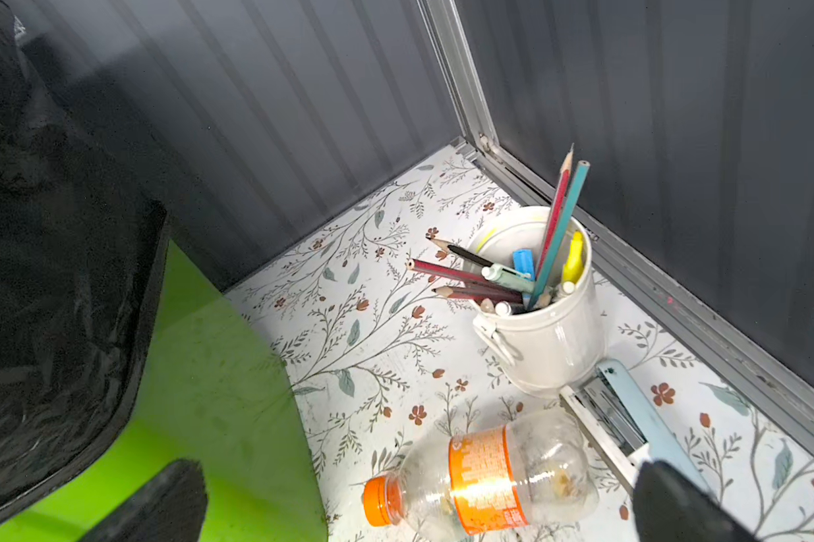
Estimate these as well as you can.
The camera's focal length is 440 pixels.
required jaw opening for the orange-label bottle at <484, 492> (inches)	1.6
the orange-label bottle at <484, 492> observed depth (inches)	11.1
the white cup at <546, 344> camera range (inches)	12.1
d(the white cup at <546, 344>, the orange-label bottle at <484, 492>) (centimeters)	9.8
